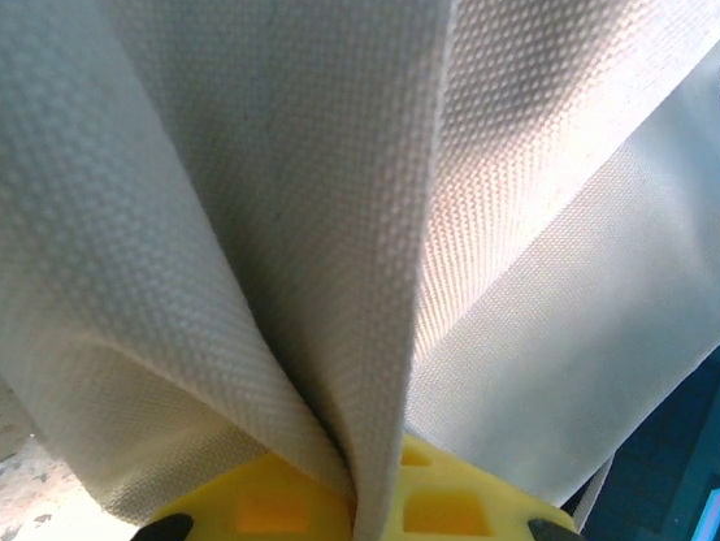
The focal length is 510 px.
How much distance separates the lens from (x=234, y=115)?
66mm

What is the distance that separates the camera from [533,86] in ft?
0.232

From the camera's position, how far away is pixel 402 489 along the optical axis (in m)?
0.069

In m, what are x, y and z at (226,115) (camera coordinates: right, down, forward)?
(-0.018, -0.021, 0.067)

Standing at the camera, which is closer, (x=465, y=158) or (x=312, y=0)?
(x=312, y=0)

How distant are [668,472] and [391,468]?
2.425ft

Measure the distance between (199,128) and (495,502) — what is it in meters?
0.064

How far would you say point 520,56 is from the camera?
6.9cm

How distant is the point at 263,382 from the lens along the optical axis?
6.5 cm

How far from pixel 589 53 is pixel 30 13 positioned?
65mm

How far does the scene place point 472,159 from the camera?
0.252 feet

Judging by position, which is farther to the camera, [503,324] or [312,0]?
[503,324]

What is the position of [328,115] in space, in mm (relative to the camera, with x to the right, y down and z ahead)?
(-4, -17, 57)

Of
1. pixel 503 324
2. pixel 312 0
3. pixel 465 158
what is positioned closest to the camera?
pixel 312 0

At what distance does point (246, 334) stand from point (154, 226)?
0.71 inches

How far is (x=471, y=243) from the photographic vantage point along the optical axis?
9.0cm

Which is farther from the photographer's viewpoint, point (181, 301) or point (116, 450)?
point (116, 450)

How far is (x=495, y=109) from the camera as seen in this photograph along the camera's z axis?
0.073 metres

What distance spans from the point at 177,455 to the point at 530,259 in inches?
4.20

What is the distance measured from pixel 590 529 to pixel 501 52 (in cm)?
76.5

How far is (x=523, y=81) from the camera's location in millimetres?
70

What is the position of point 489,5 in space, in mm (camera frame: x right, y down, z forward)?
(17, -34, 65)

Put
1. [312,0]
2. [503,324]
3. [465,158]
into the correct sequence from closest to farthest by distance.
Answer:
[312,0]
[465,158]
[503,324]
